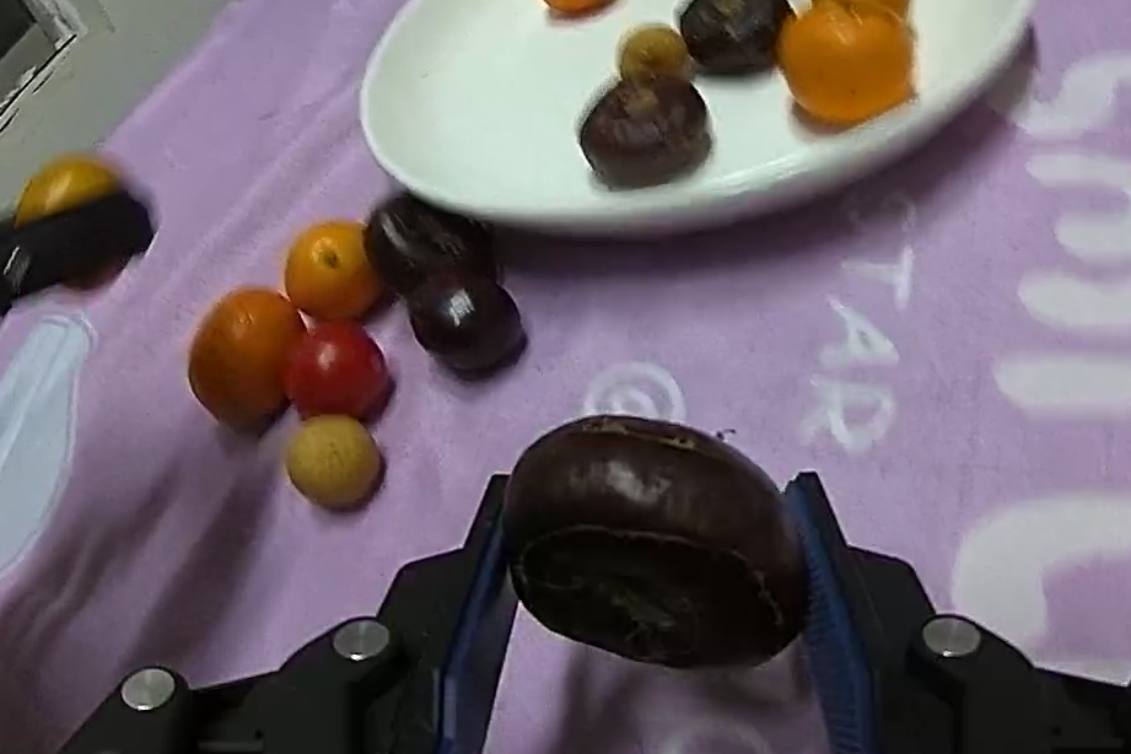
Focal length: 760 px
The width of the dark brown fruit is 1.5 inches.
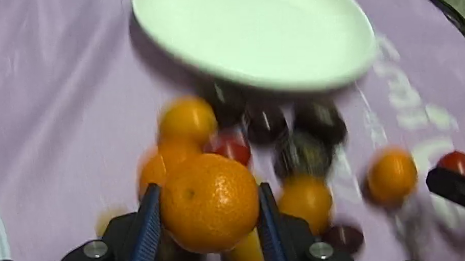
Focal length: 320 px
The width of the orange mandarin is 1.4 inches.
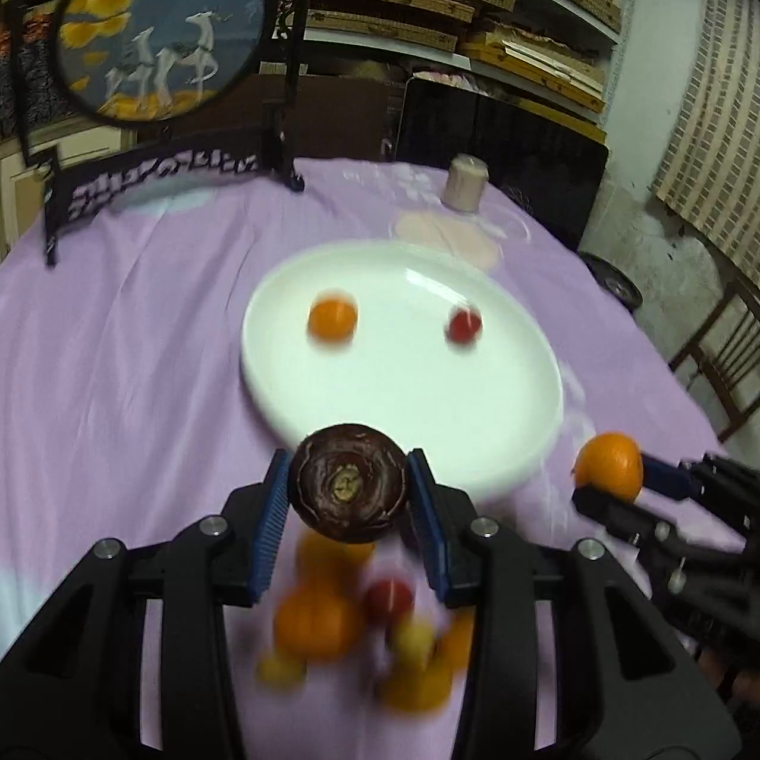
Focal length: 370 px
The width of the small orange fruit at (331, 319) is 1.4 inches.
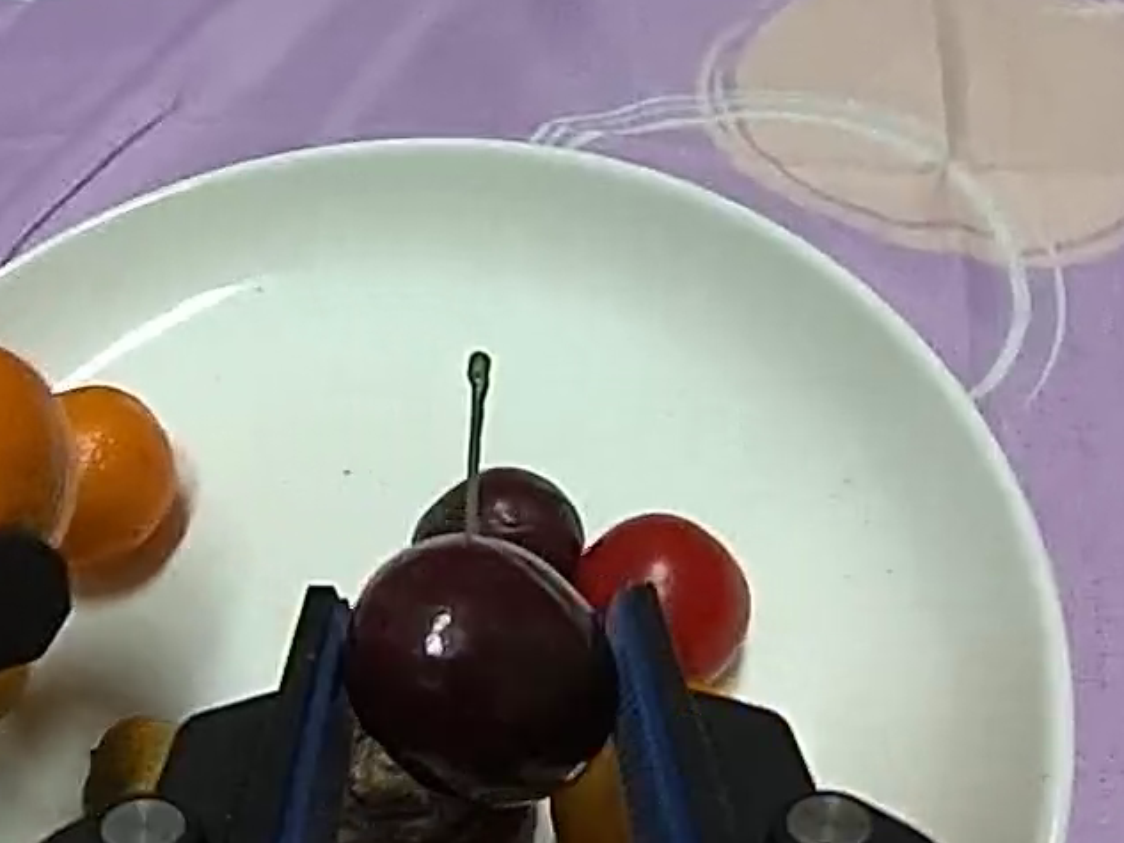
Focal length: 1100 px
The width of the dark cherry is 1.1 inches.
